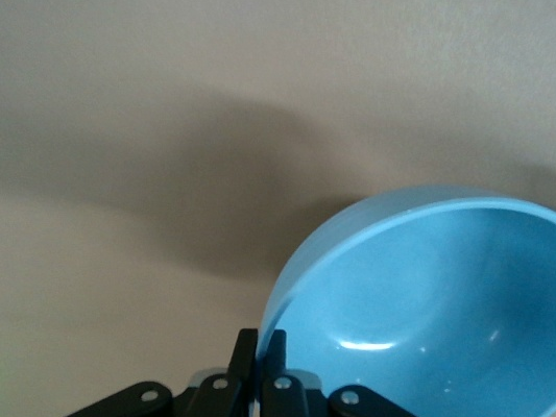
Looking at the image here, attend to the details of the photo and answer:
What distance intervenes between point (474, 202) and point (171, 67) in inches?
7.88

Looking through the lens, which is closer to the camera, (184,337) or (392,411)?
(392,411)

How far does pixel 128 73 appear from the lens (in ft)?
0.83

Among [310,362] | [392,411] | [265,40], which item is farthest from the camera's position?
[265,40]

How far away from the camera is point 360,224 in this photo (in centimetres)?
12.7

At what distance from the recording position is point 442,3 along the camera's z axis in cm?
23.7

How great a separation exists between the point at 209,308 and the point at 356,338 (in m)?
0.17

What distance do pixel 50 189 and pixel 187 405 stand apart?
0.23 metres

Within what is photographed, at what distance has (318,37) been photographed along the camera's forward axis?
244 millimetres

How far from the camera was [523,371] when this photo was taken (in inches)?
6.64

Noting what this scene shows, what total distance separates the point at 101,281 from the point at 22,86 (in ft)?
0.49

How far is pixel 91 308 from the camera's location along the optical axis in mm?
331

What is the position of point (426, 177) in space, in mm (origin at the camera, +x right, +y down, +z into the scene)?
(106, -22, 285)

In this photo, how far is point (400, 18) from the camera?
24.0cm

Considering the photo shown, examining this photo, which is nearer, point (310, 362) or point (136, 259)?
point (310, 362)

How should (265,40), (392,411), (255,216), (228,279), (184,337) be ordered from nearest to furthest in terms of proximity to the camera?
(392,411) → (265,40) → (255,216) → (228,279) → (184,337)

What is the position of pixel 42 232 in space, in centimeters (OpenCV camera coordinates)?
(-17.4, 1.8, 29.9)

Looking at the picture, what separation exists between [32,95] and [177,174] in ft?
0.33

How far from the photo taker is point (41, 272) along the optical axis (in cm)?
31.5

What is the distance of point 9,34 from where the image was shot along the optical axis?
24.1 cm

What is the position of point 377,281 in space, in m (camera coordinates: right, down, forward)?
(0.047, 0.035, 0.191)

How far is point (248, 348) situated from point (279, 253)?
0.17 m

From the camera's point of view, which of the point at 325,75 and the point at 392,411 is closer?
the point at 392,411
